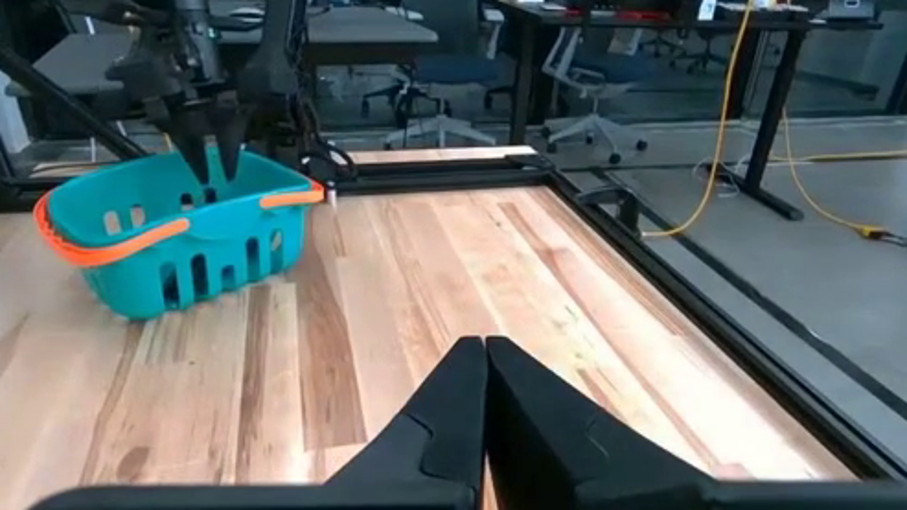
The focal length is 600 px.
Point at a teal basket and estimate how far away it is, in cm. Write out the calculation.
Position in the image: (170, 240)
Edges: (70, 263), (311, 182)
Size in the image = √((311 - 70)² + (263 - 182)²) = 254 px
Real size ≈ 21.4 cm
Depth = focal length × real size / size in the image = 600 × 21.4 / 254 = 50.6 cm
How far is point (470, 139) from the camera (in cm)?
337.8
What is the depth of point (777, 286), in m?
2.36
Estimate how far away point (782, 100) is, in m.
3.08
